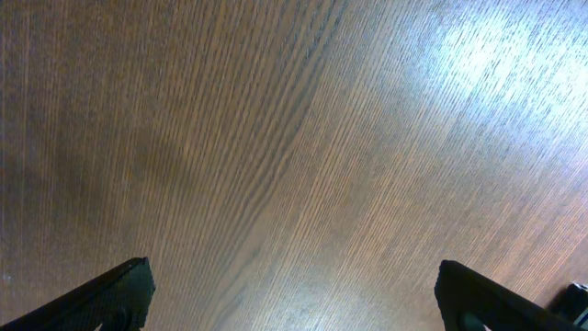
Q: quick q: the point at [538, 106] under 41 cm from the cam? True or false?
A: True
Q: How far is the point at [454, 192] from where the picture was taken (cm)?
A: 22.4 cm
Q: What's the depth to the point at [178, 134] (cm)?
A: 17.4 cm
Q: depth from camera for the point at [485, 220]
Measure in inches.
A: 9.5 in
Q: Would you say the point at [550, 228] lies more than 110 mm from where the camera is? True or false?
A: True
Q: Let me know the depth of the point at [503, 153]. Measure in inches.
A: 8.6 in
